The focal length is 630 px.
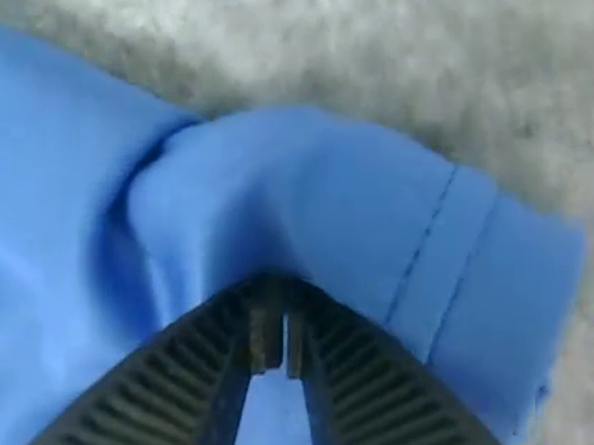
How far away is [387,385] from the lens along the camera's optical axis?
100mm

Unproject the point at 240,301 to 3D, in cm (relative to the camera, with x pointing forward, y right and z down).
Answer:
(12.4, -1.1, 1.5)

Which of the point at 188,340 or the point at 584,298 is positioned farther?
the point at 584,298

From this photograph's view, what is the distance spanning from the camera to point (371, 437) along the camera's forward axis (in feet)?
0.297

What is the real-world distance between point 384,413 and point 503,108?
7.2 cm

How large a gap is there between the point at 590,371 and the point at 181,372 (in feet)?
0.345

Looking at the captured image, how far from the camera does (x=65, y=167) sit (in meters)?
0.132

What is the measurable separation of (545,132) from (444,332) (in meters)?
0.048

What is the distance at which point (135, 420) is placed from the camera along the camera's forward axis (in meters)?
0.092

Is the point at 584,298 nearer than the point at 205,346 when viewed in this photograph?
No

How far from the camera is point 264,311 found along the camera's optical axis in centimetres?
12.2

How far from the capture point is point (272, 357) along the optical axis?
12.6 cm

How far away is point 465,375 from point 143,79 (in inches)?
3.71

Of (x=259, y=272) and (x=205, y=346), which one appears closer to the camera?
(x=205, y=346)

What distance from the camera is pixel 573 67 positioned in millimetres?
128

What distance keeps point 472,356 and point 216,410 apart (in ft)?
0.198

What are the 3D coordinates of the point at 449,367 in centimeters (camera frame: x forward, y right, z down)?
(13.5, 3.2, 3.0)

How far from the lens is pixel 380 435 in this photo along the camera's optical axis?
0.090 m

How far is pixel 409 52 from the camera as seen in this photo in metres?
0.131

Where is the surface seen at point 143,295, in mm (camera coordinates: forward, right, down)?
(141, -34, 16)
